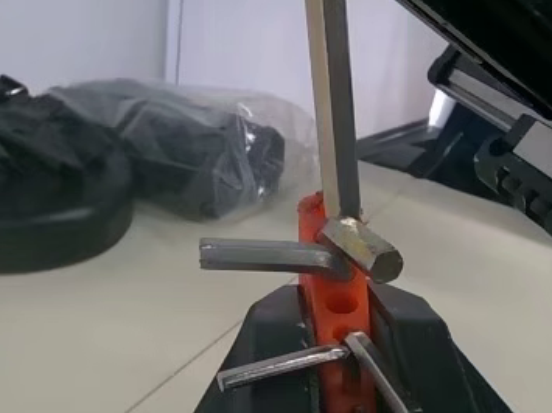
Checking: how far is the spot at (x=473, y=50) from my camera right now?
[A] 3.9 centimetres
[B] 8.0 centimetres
[B] 8.0 centimetres
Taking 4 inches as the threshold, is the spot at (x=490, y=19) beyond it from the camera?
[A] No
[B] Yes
[A] No
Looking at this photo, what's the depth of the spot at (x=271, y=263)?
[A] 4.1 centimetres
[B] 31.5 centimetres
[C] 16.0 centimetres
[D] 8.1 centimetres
[D] 8.1 centimetres
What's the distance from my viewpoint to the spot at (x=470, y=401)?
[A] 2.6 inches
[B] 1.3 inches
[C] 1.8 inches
[A] 2.6 inches
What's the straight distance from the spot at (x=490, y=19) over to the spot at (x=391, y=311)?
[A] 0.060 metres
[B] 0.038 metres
[B] 0.038 metres
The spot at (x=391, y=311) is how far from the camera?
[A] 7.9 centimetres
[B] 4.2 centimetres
[A] 7.9 centimetres
